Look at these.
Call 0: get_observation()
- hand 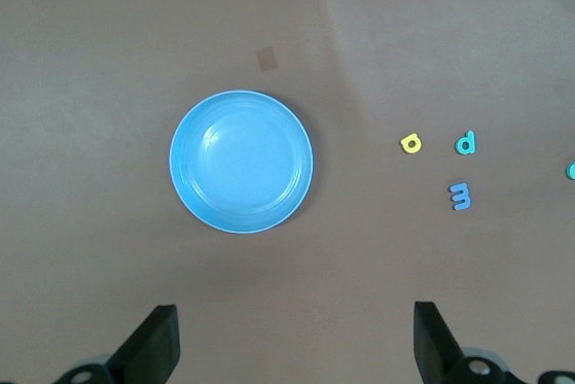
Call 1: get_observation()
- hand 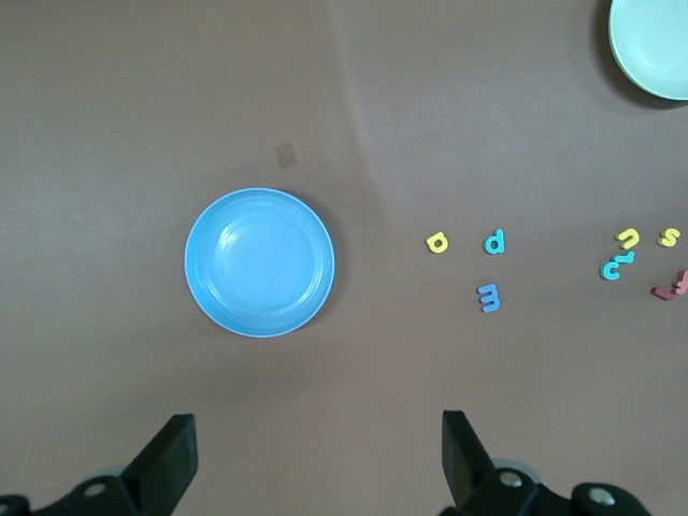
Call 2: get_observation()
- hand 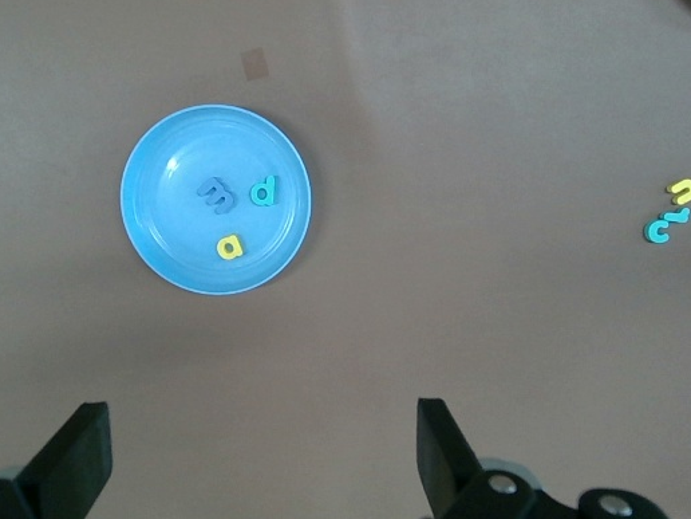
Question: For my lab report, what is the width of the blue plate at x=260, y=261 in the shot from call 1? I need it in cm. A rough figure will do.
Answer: 20 cm

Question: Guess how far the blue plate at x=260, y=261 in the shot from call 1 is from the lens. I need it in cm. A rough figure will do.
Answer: 57 cm

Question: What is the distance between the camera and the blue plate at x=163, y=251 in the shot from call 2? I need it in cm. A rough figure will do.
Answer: 56 cm

